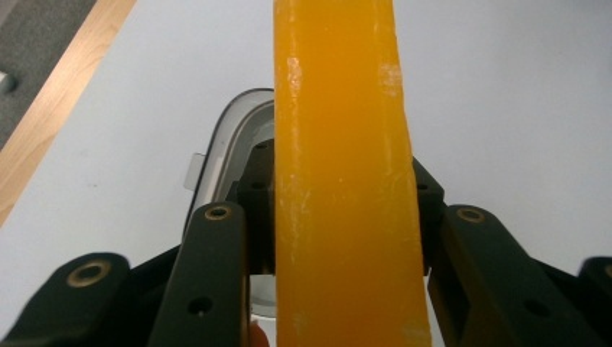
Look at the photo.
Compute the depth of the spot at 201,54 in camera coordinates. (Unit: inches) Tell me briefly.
10.4 inches, roughly.
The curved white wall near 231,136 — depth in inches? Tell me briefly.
The depth is 7.9 inches.
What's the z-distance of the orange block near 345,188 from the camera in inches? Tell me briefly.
2.8 inches.
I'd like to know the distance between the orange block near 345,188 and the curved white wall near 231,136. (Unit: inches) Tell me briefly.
Around 5.6 inches.
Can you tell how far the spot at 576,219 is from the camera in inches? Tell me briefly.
The camera is 8.0 inches from the spot at 576,219.
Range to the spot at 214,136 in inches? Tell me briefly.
6.8 inches or so.
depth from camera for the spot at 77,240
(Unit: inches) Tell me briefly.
It's 9.1 inches away.
